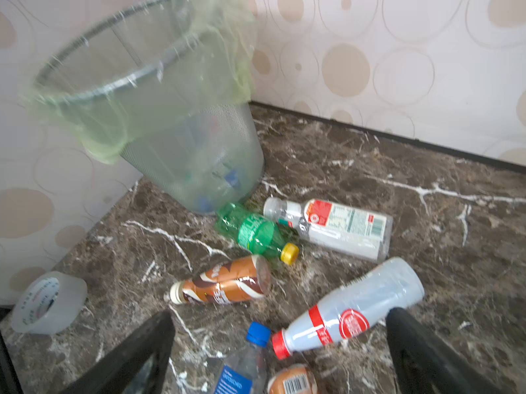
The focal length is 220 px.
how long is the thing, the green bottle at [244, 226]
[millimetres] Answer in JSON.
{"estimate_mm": 158}

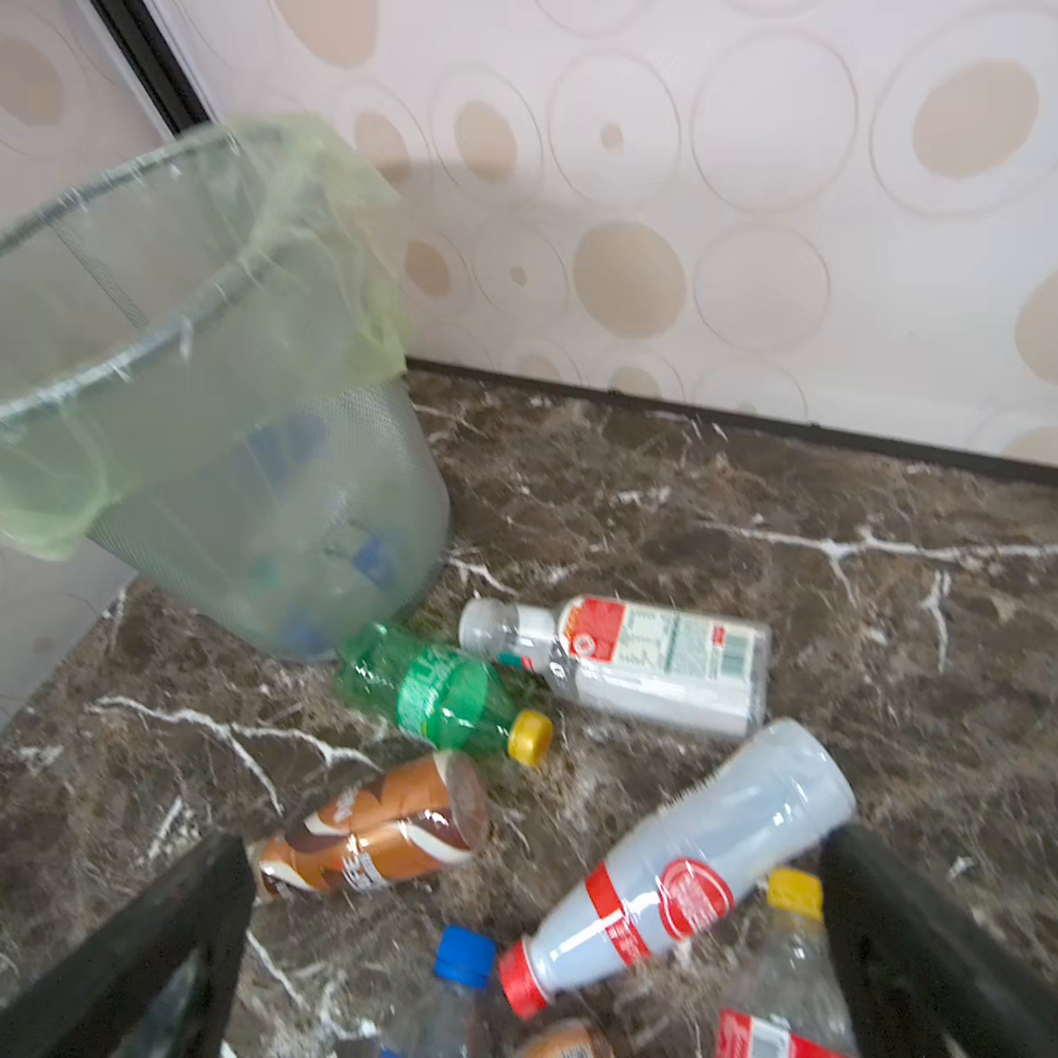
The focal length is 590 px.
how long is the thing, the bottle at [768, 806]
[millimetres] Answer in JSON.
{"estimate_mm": 203}

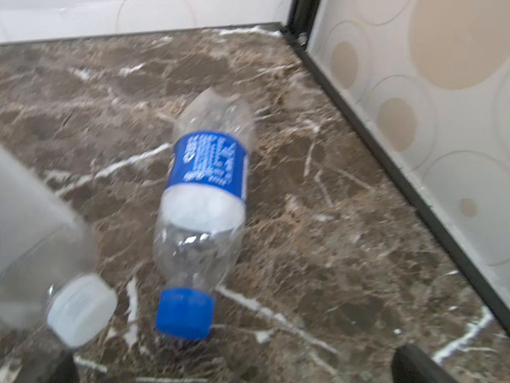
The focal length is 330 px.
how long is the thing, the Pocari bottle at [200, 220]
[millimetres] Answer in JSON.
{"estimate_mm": 152}

